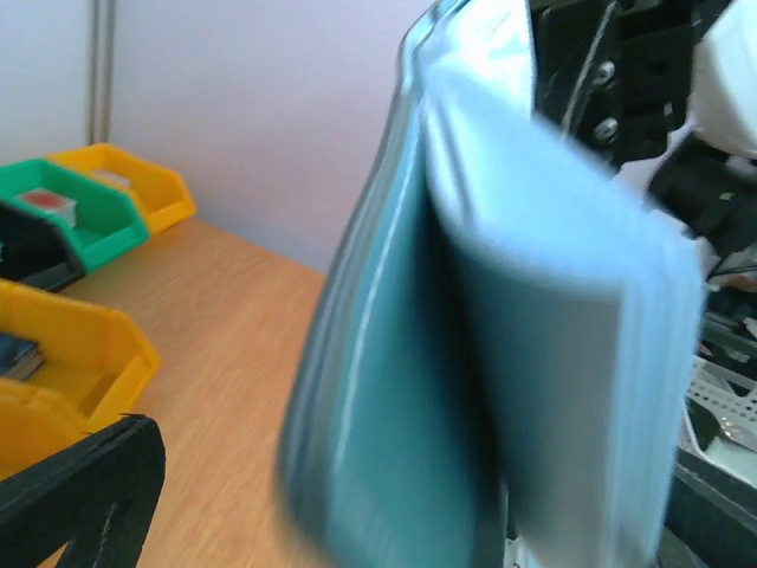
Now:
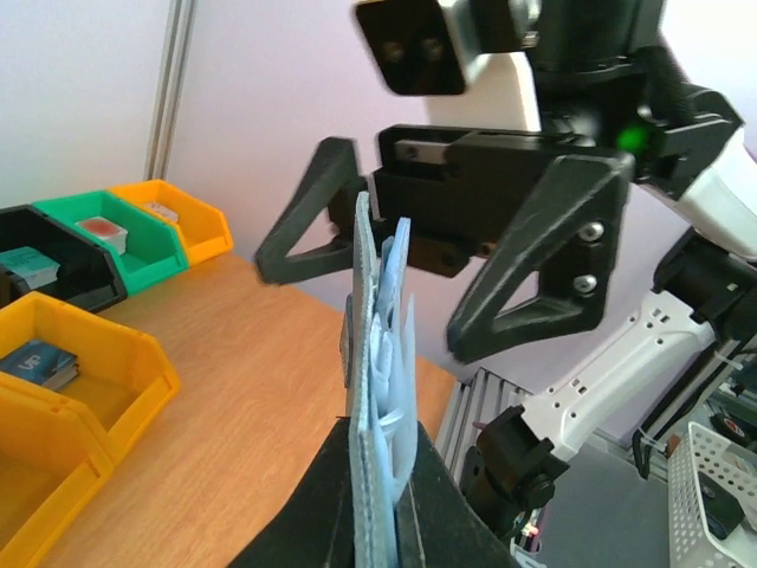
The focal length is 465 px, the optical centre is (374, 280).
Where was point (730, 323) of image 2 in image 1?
[726, 237]
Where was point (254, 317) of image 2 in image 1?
[229, 284]
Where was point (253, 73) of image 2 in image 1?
[197, 15]
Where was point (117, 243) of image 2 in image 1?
[66, 215]
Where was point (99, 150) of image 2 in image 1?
[29, 113]
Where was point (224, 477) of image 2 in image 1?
[221, 452]
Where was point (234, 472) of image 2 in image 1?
[232, 446]
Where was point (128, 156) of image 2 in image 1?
[63, 119]
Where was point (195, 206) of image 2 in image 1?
[148, 170]
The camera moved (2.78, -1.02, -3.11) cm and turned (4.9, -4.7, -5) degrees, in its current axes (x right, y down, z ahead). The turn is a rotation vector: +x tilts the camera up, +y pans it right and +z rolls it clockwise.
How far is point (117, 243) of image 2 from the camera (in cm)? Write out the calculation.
Match in image 1: (66, 215)
Lens distortion: small
Without the rotation = (66, 215) rotated by (-4.9, 4.7, 5) degrees = (126, 234)
Disparity in x = 126 - 117 = 9 px, too small to triangulate
Depth ~ 70.7 cm
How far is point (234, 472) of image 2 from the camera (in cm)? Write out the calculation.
Match in image 1: (232, 446)
Lens distortion: small
Without the rotation = (232, 446) rotated by (-4.9, 4.7, 5) degrees = (253, 476)
Disparity in x = 253 - 234 = 19 px
Pixels from centre = 253 - 374 = -121 px
Depth = (focal length * move right - pixels from centre * move ahead) / disparity = (465 * 2.78 - (-121) * (-3.11)) / 19 = (1292.7 - 376.31) / 19 = 916.39 / 19 = 48.2 cm
